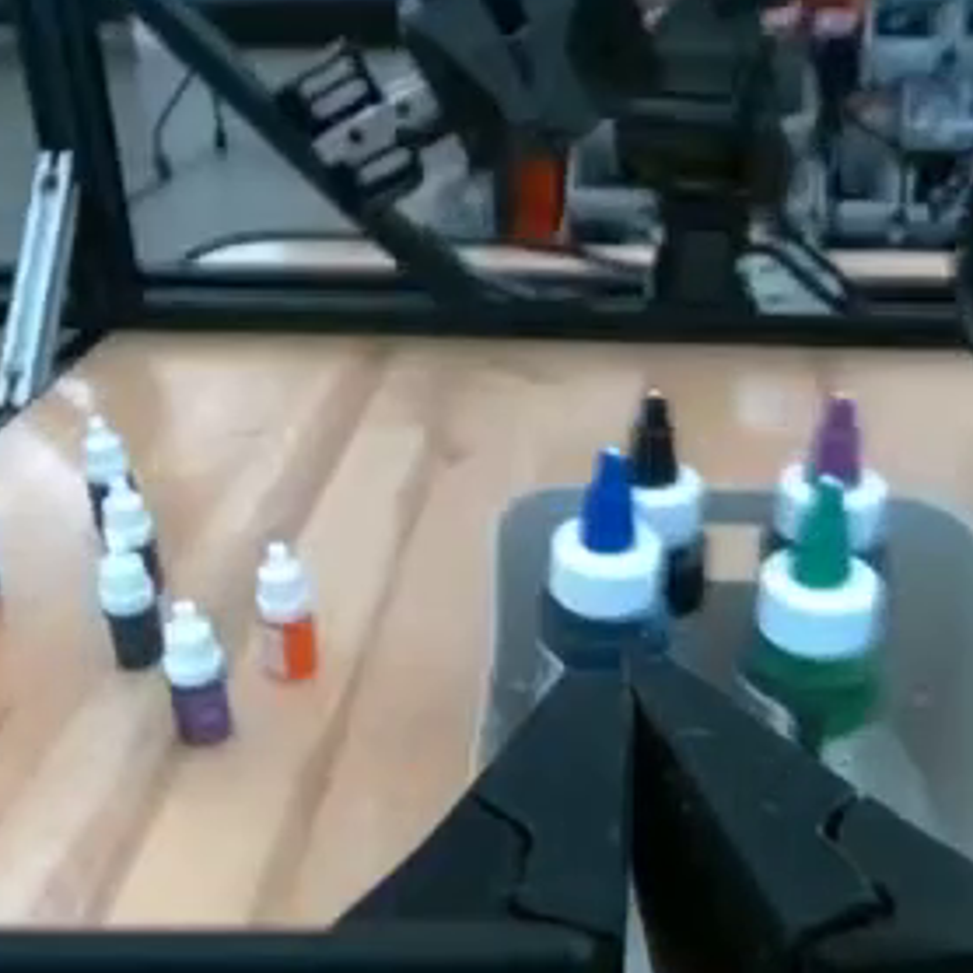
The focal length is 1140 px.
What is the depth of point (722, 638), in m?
0.323
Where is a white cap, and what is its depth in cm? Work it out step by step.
Location: (813, 621)
Endpoints: (760, 598), (881, 616)
Apparent span = √((881 - 760)² + (616 - 598)²) = 122 px
Real span ≈ 2.8 cm
Distance from the camera = focal length · real span / apparent span = 1140 · 2.8 / 122 = 26.2 cm
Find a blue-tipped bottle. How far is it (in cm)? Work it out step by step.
Location: (603, 617)
Endpoints: (550, 569), (662, 575)
Apparent span = √((662 - 550)² + (575 - 569)²) = 112 px
Real span ≈ 2.7 cm
Distance from the camera = focal length · real span / apparent span = 1140 · 2.7 / 112 = 27.5 cm
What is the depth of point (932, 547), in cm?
32.8
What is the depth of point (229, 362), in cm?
65.2
